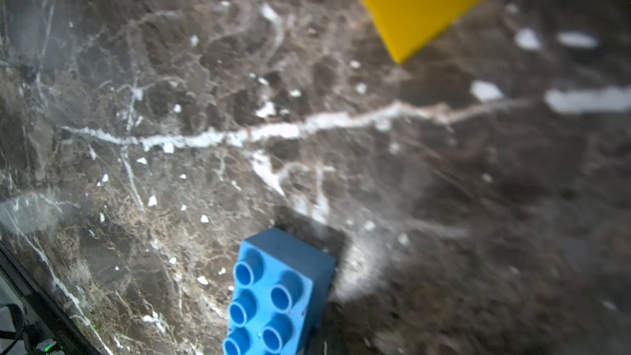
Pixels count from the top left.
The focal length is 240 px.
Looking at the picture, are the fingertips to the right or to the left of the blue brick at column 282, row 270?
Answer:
right
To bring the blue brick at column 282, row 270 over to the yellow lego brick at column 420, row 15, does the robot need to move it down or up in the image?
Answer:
up
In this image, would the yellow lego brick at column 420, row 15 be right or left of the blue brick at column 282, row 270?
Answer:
right
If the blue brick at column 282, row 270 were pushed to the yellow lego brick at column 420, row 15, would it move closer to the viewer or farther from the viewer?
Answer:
closer
